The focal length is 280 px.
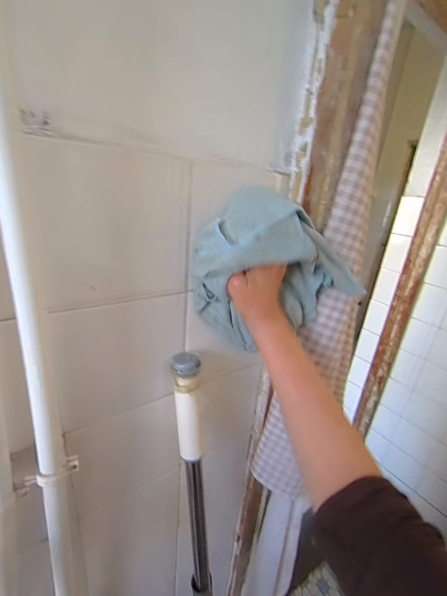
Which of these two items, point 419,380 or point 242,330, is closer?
point 242,330

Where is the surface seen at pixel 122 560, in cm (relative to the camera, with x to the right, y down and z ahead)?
(-16.8, 43.9, 46.5)

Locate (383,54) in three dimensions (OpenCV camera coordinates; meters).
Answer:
(0.194, -0.297, 0.339)

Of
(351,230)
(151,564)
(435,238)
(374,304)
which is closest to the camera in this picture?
(351,230)

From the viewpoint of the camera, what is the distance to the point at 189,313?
362 millimetres

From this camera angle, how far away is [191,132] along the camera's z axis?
306 millimetres

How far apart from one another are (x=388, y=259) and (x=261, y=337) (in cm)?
115.9

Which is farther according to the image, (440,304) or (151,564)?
(440,304)

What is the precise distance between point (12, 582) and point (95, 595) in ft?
0.79

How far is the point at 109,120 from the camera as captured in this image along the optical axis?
9.86 inches

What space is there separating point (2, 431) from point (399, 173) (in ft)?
9.29

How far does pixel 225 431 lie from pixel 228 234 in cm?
42.7

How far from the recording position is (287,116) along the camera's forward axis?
0.36m

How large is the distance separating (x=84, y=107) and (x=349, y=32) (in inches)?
12.43

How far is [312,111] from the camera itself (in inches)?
13.66

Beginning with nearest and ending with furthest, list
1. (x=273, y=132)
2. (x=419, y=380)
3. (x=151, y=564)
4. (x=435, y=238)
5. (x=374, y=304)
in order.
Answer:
(x=273, y=132), (x=151, y=564), (x=435, y=238), (x=419, y=380), (x=374, y=304)

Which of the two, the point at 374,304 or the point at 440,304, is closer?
the point at 440,304

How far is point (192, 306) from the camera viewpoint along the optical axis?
0.36m

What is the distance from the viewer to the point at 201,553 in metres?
0.43

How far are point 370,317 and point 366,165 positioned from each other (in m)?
1.13

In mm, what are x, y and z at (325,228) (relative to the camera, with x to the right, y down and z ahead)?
(148, -101, 406)

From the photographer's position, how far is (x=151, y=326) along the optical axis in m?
0.35

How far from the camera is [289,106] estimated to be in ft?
1.17
